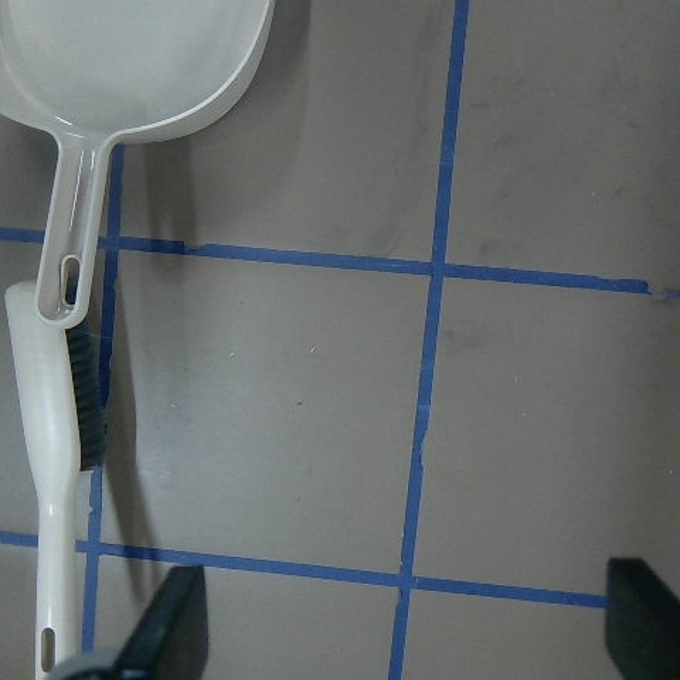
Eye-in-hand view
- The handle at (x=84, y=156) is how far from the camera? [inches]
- Around 16.7 in
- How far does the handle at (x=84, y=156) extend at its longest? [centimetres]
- Around 12.5 cm
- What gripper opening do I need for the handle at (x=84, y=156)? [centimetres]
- Around 3.3 cm
